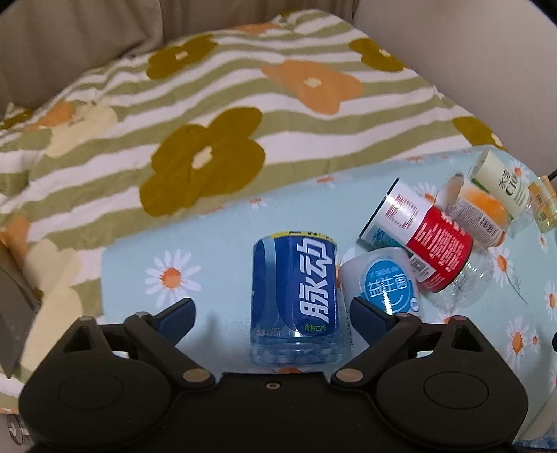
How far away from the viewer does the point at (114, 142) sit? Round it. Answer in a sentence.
The range from the camera to the point at (114, 142) is 53 cm.
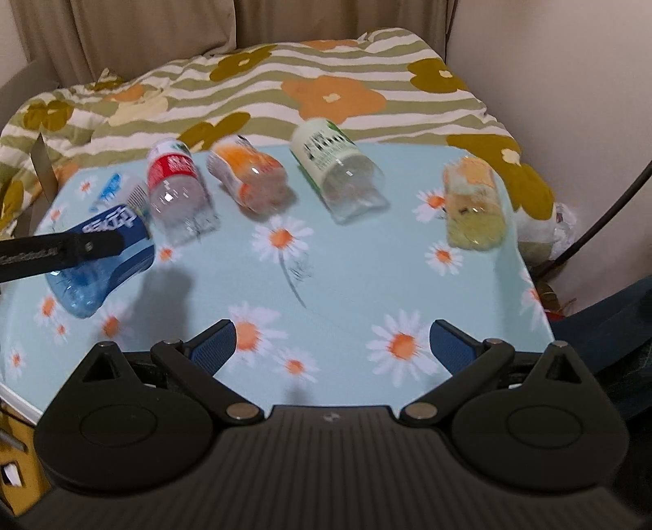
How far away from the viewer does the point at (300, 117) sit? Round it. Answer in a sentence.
The range from the camera to the point at (300, 117) is 71 cm.
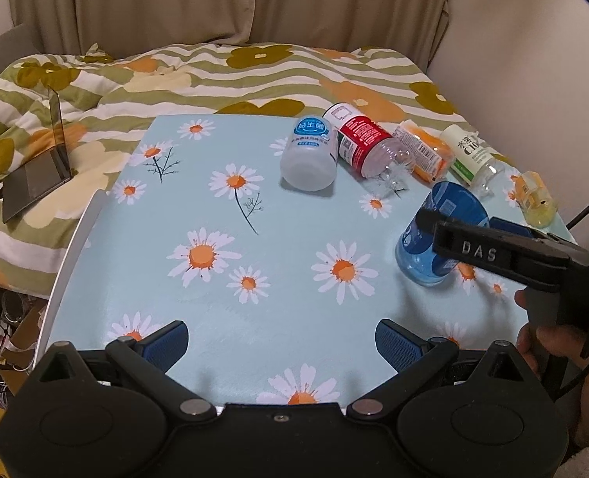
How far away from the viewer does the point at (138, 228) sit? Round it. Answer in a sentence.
The range from the camera to the point at (138, 228) is 26 cm.
